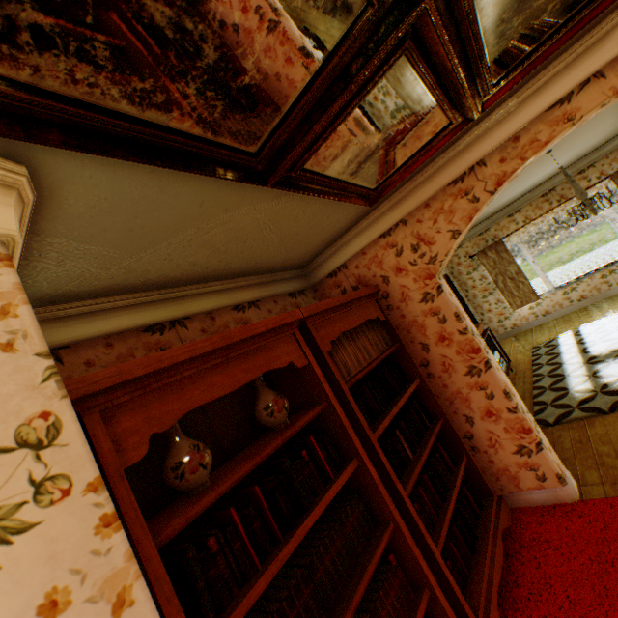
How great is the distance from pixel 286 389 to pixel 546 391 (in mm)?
4589

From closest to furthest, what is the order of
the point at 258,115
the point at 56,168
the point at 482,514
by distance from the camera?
the point at 56,168 < the point at 258,115 < the point at 482,514

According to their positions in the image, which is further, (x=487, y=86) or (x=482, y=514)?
(x=482, y=514)

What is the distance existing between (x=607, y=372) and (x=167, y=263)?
5722 mm

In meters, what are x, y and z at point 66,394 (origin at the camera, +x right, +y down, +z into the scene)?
(-0.68, 0.24, 0.86)

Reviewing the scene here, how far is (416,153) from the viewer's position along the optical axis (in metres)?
2.37

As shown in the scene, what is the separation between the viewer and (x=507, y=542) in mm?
2664

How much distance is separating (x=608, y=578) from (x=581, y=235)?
79.5 meters

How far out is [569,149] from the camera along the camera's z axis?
217 inches

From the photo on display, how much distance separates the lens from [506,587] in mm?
2297

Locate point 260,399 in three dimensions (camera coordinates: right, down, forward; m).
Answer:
(-0.30, 0.56, 1.90)

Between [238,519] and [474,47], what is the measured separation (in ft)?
8.31

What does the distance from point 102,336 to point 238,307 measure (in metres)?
1.13

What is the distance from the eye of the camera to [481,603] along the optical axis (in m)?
2.06

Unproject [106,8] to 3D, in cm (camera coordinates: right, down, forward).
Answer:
(-49, -73, 75)

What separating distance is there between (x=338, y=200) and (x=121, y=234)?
1.46 metres

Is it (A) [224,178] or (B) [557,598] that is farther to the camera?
(B) [557,598]

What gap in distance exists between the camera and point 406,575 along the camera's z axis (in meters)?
1.94

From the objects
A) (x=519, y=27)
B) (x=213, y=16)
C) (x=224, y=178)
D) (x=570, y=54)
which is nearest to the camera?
(x=213, y=16)

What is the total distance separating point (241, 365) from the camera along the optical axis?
169cm

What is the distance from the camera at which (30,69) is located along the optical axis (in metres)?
0.78

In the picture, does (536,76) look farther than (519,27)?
Yes

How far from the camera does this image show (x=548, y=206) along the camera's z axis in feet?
25.6
